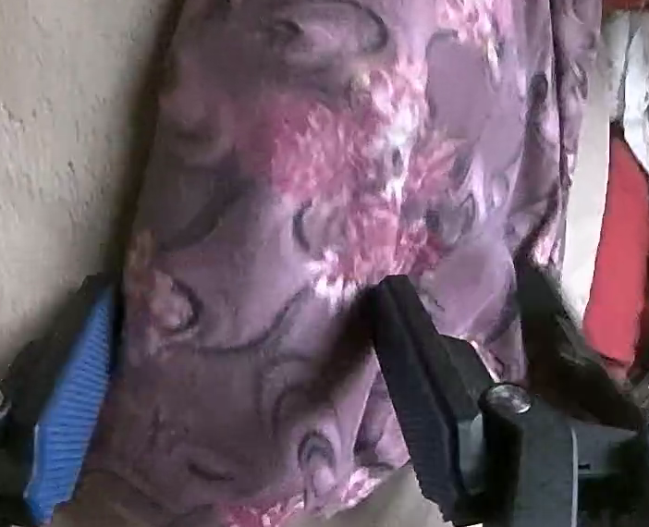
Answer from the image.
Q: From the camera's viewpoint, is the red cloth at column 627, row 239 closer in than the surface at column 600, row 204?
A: no
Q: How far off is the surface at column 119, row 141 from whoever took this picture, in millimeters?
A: Approximately 113 mm.
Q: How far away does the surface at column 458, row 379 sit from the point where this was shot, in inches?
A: Depth: 3.6 in.
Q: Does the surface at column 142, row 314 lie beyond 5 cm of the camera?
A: yes
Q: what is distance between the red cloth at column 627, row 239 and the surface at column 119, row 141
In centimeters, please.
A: Around 68.1 cm.
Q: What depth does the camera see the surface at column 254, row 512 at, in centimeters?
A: Roughly 11.0 cm.
